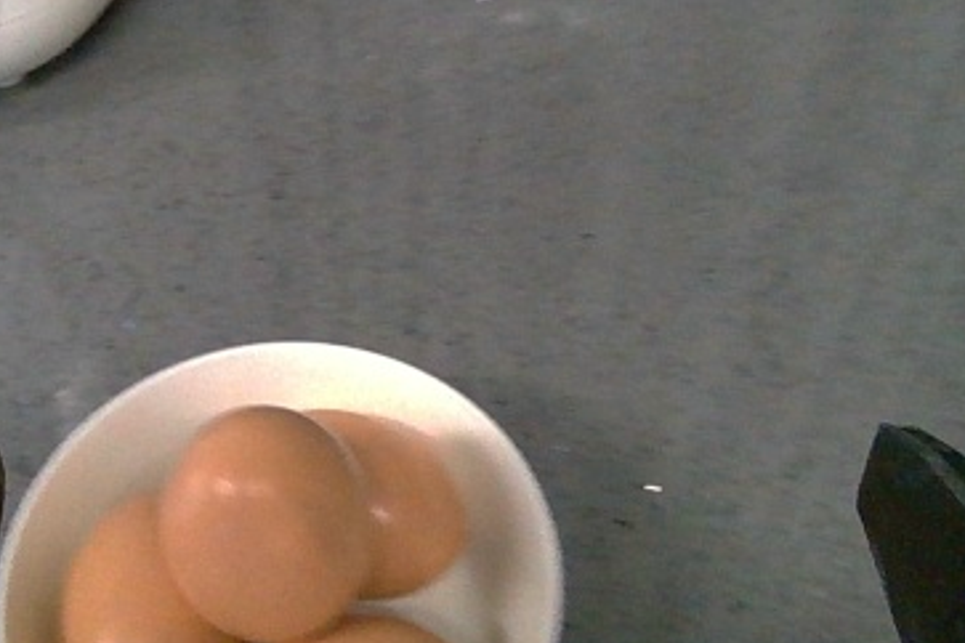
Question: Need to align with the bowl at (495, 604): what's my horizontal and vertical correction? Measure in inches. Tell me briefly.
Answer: About 1.1in right and 4.8in down.

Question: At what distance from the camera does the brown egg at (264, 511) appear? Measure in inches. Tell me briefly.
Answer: I'd say 7.7in.

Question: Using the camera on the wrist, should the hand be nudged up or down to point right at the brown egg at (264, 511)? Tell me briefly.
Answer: Down.

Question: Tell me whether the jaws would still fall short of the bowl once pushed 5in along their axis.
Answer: no

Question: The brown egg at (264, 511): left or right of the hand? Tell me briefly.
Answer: Left.

